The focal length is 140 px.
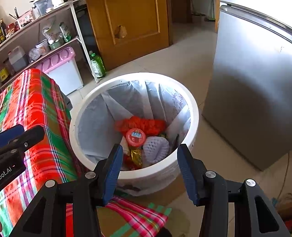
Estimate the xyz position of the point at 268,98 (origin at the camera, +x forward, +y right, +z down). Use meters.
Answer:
(0.335, 0.410, -0.060)

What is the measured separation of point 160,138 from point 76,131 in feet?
0.584

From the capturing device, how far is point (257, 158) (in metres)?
0.487

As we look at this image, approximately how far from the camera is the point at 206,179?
2.77 inches

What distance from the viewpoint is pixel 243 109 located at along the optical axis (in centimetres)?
46.5

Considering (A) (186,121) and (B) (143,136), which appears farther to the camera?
(B) (143,136)

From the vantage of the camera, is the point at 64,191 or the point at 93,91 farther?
the point at 93,91

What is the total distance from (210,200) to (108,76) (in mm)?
1252

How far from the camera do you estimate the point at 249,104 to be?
1.396ft

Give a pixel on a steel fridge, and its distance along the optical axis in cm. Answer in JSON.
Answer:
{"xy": [264, 96], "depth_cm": 34.7}

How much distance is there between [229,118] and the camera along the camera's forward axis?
1.854 ft

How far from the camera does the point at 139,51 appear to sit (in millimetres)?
1279

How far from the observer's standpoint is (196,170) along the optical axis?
81 mm

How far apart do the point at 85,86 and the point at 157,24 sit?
0.917 m

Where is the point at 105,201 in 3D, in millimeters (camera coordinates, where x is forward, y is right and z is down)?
(63, -22, 45)

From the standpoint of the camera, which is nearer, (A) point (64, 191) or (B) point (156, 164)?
(A) point (64, 191)

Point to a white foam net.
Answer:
(155, 147)

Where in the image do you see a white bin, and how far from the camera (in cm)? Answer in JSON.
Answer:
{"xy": [134, 76], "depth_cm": 32.3}

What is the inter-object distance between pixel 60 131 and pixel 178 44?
165.0 cm

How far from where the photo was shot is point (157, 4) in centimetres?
101.6

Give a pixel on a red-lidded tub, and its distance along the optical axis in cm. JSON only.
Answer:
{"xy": [136, 136], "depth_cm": 32.6}
